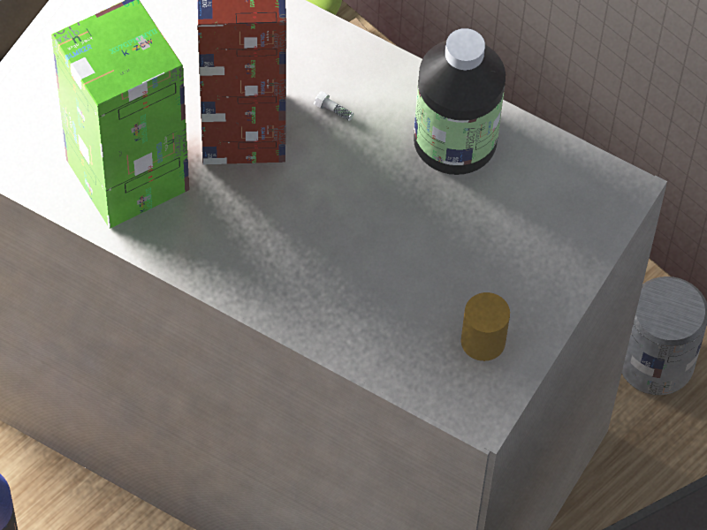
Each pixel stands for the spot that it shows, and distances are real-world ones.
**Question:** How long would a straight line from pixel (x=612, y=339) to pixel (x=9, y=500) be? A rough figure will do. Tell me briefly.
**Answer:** 0.5 m or so.

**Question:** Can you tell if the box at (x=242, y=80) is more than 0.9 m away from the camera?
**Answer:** Yes.

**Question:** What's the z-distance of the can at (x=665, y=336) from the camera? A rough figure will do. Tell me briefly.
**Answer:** Looks like 2.6 m.

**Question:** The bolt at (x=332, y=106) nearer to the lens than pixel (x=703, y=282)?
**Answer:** Yes.

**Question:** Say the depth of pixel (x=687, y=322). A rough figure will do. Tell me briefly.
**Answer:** 2.6 m or so.

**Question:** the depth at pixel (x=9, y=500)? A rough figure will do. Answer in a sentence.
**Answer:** I'd estimate 2.5 m.

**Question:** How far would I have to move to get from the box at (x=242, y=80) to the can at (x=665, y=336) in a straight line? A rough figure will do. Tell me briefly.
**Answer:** About 0.6 m, straight-line.

